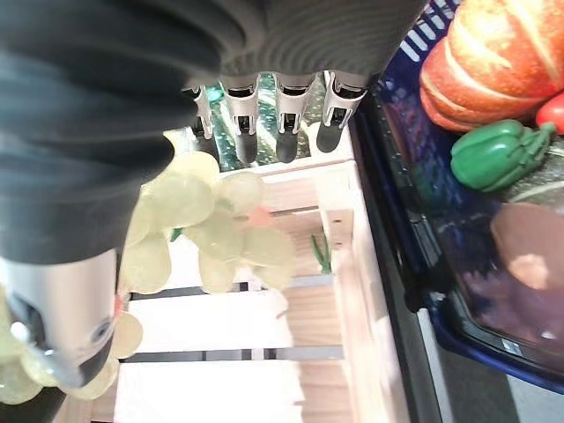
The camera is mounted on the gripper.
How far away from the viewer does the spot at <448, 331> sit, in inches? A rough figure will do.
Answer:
~8 in
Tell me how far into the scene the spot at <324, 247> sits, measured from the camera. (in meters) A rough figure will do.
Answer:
~0.31 m
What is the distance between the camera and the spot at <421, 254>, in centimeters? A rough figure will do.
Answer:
~22 cm
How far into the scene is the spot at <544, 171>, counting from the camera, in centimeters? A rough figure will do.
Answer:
~29 cm
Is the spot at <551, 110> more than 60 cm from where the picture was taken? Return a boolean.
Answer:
false
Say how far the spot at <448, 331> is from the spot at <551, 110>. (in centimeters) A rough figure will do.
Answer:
~25 cm
